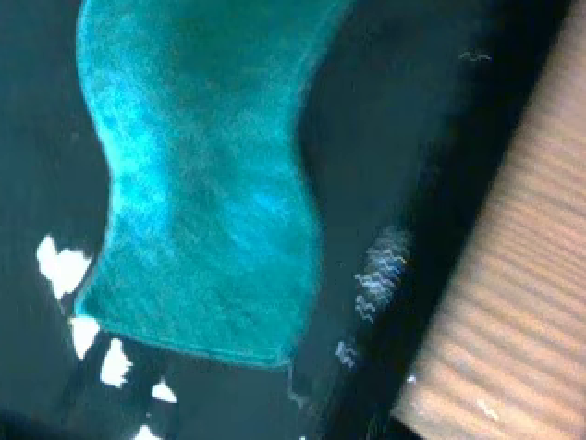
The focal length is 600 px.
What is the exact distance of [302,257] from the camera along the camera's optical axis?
8.06 inches

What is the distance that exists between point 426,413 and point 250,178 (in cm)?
11.0

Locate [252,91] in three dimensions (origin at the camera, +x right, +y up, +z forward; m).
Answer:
(-0.013, 0.040, 0.189)

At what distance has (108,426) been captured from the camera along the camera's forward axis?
0.693 ft

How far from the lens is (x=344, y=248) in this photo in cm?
20.6

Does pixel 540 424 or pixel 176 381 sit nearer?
pixel 176 381

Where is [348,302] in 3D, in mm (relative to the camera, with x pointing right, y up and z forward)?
(18, -28, 211)

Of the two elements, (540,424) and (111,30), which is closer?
(111,30)

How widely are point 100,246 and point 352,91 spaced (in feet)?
0.314

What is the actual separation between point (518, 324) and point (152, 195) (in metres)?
0.135

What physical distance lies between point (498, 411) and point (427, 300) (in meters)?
0.076

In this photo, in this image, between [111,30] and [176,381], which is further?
[176,381]

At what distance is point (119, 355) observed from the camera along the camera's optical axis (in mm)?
205

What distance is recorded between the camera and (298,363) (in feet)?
0.704

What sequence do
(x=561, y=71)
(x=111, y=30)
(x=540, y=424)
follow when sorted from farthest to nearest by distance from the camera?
(x=540, y=424) > (x=561, y=71) > (x=111, y=30)

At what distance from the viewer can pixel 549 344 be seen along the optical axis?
23.0cm

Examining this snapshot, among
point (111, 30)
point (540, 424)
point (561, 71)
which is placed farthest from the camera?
point (540, 424)

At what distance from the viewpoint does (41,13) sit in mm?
176

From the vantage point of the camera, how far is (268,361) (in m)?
0.213

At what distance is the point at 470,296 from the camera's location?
8.70 inches

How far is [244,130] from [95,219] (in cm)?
5.7

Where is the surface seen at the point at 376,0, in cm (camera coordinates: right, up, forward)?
(2.4, 6.6, 19.0)

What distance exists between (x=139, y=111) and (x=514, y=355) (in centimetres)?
15.7
